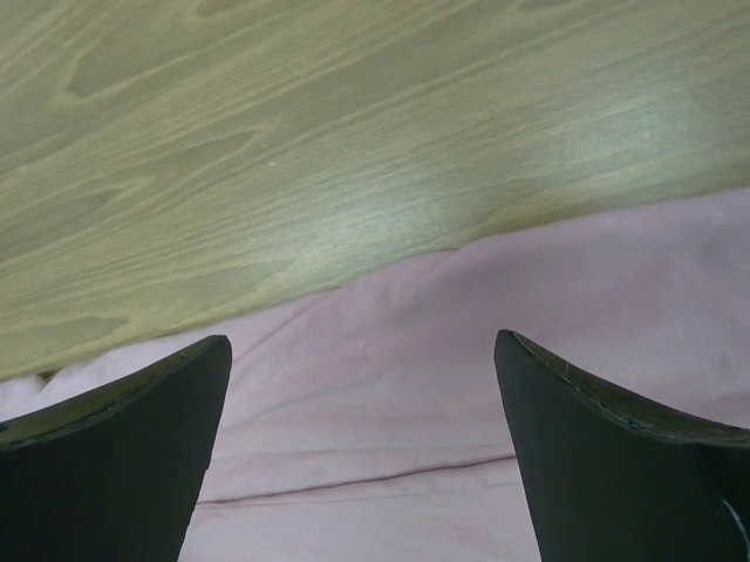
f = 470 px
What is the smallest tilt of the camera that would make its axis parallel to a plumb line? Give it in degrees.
about 22 deg

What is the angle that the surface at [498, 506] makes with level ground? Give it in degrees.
about 0 deg

